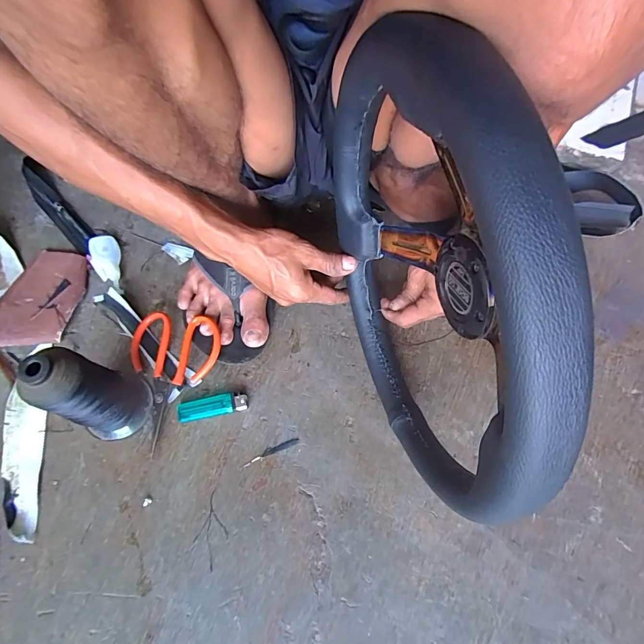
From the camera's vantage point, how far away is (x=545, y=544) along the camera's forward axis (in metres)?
0.37

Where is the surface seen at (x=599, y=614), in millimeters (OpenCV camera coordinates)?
(282, 297, 338)

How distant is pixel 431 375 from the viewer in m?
0.46

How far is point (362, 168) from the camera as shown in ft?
1.24

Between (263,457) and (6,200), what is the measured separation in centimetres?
53.6

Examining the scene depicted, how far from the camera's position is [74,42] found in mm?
187

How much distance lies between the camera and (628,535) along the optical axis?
370 mm

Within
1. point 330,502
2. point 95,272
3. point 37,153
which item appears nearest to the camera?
point 37,153

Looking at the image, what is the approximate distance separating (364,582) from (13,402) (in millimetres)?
442

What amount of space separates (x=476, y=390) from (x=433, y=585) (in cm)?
22.2

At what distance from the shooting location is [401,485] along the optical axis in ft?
1.32

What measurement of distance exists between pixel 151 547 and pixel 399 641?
0.891 ft

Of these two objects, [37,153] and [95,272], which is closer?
[37,153]

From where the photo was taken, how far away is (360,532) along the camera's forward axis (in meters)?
0.38

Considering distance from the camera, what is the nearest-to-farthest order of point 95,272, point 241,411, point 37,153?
point 37,153
point 241,411
point 95,272

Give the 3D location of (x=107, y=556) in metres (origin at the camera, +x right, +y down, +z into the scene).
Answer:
(-0.222, 0.246, 0.378)

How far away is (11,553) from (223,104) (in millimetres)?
473

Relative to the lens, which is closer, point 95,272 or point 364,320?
point 364,320

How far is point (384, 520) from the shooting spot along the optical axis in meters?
0.39

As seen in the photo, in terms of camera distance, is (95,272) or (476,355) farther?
(95,272)

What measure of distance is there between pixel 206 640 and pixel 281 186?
457 mm

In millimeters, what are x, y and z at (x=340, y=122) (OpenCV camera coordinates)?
(17, -161, 336)

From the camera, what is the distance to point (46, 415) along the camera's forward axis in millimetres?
452
